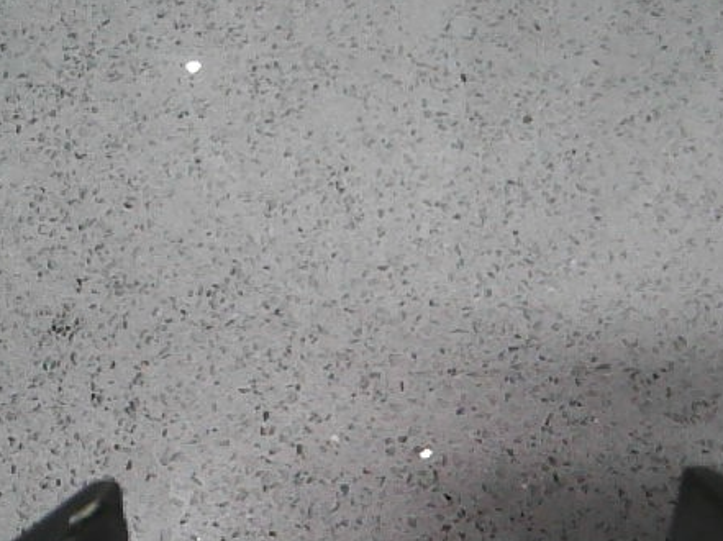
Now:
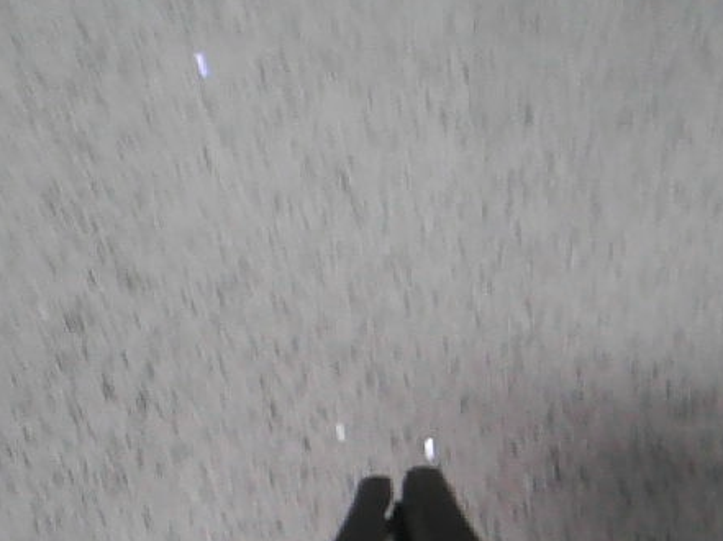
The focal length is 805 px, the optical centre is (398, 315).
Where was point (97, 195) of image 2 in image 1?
[84, 200]
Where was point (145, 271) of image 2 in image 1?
[133, 278]
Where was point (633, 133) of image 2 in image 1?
[634, 140]
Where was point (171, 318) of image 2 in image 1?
[159, 326]
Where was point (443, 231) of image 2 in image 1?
[441, 238]
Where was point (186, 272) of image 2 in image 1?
[175, 279]
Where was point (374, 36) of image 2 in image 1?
[370, 42]
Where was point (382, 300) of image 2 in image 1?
[378, 308]
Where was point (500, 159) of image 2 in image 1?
[499, 166]
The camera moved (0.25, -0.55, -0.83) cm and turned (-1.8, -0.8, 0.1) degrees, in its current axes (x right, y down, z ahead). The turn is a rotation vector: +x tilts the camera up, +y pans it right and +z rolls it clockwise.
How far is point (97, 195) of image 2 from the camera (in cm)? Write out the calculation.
Match in image 1: (84, 200)
Lens distortion: small
With the camera's turn undone = (84, 200) rotated by (1.8, 0.8, -0.1) degrees = (95, 175)
Shift in y = 175 − 195 = -20 px
Pixels from centre = 175 − 315 = -140 px
Depth = (focal length × move down − pixels from centre × move ahead) ÷ shift = (805 × (-0.55) − (-140) × (-0.83)) ÷ (-20) = (-442.75 − 116.2) ÷ (-20) = -558.95 ÷ (-20) = 27.9 cm
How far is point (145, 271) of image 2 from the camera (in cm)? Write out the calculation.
Match in image 1: (133, 278)
Lens distortion: small
With the camera's turn undone = (133, 278) rotated by (1.8, 0.8, -0.1) degrees = (145, 253)
Shift in y = 253 − 271 = -18 px
Pixels from centre = 253 − 315 = -62 px
Depth = (focal length × move down − pixels from centre × move ahead) ÷ shift = (805 × (-0.55) − (-62) × (-0.83)) ÷ (-18) = (-442.75 − 51.46) ÷ (-18) = -494.21 ÷ (-18) = 27.5 cm
